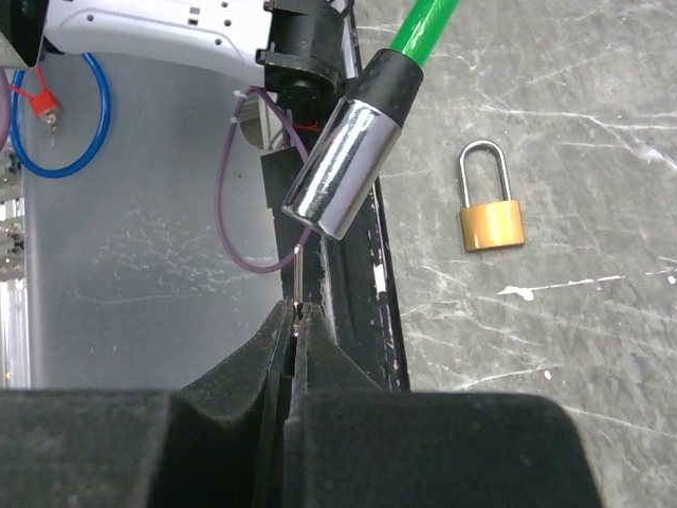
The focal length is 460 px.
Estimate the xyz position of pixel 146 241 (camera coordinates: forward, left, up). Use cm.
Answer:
(58.1, 24.9, 1.6)

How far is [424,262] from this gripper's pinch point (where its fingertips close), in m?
0.363

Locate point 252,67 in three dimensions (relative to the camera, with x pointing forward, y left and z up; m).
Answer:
(0.402, 0.077, 0.166)

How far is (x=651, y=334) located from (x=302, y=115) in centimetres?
41.1

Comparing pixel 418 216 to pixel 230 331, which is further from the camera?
pixel 230 331

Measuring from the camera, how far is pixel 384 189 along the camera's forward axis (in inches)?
20.27

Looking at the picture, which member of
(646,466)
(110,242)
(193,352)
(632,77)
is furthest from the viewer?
(110,242)

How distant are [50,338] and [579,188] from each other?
67.4 centimetres

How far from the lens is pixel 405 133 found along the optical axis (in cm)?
51.5

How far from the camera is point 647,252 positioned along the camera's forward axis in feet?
1.465

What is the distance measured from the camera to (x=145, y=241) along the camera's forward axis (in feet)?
1.906

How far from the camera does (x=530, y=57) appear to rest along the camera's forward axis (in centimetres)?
49.0

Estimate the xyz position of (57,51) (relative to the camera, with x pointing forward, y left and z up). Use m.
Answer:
(0.407, 0.259, 0.187)

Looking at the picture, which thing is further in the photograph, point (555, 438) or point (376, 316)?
point (376, 316)

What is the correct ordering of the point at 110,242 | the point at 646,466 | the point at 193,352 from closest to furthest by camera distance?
the point at 646,466 < the point at 193,352 < the point at 110,242

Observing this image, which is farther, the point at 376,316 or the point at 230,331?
the point at 230,331

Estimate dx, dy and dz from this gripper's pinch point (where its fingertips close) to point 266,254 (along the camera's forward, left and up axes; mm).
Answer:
(388, 73, 17)

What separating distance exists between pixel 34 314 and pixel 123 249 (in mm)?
172

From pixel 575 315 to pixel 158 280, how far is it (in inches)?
18.66

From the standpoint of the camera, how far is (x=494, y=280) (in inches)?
18.79

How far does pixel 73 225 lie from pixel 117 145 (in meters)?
0.128

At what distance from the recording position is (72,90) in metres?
0.634

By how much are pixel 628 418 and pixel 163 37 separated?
54.6cm

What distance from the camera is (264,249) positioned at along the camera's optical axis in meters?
0.538

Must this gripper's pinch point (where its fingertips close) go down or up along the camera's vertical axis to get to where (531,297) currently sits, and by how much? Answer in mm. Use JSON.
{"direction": "down", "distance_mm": 26}

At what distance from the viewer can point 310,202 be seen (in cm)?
13.3

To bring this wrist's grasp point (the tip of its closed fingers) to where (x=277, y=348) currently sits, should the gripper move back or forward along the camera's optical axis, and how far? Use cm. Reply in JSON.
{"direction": "back", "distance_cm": 5.0}
